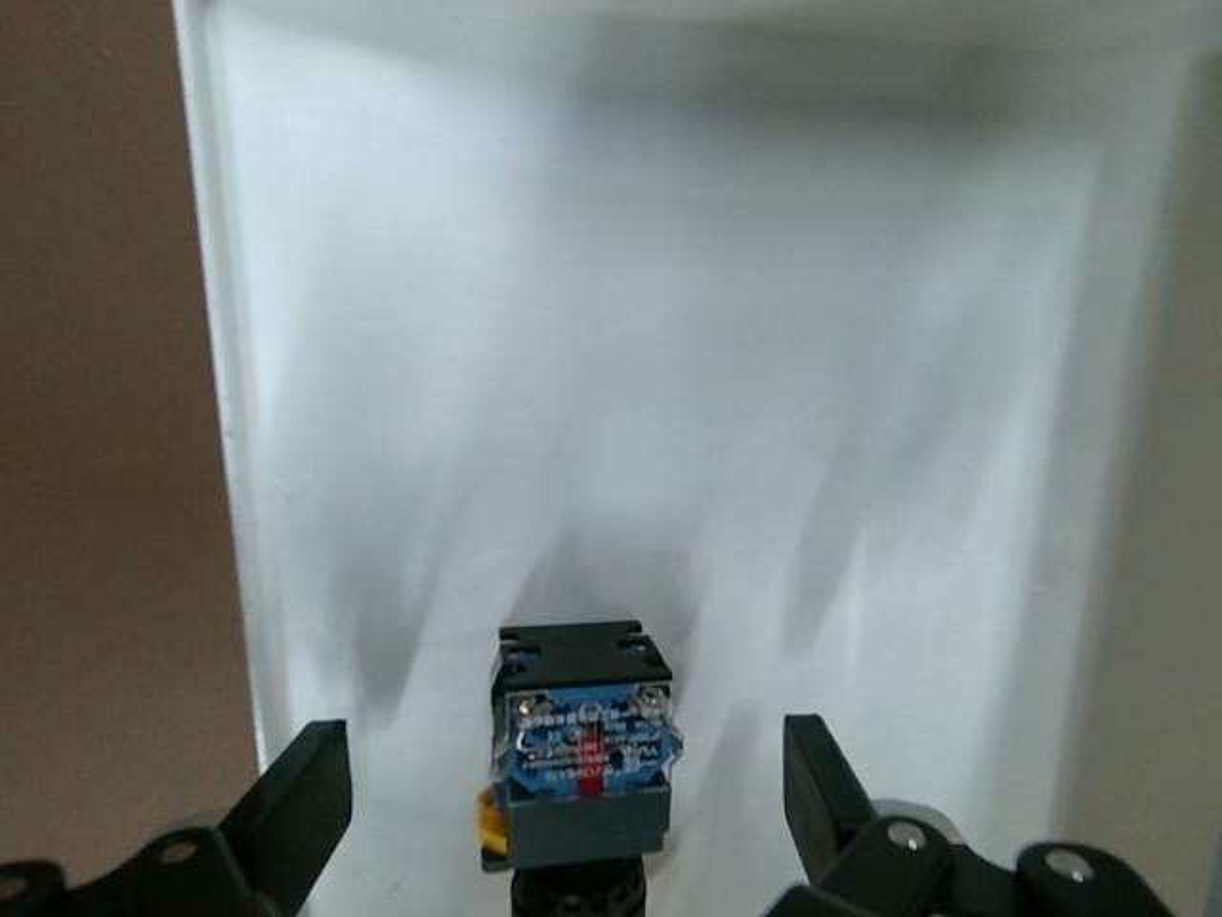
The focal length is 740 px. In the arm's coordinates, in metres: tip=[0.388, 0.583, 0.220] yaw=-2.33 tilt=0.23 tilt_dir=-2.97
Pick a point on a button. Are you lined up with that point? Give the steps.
Button: pixel (579, 749)
Where the gripper would land: (566, 730)
Offset right in the picture ≈ 0.000 m
Offset up in the picture ≈ 0.007 m (measured parallel to the ground, though from here the point appears below the landing spot)
Picture right, in the arm's axes = (cos(yaw), sin(yaw)) = (cos(-2.33), sin(-2.33)) = (-0.688, -0.725)
Picture up, in the arm's axes = (-sin(yaw), cos(yaw)) = (0.725, -0.688)
Move = offset right × picture right + offset up × picture up = 0.000 × (-0.688, -0.725) + 0.007 × (0.725, -0.688) = (0.005, -0.005) m
Target = tip + move = (0.388, 0.583) + (0.005, -0.005) = (0.393, 0.578) m
Distance to move = √(0.005² + (-0.005)²) = 0.007 m
Lined up (within 0.02 m)? 0.007 < 0.02, so yes
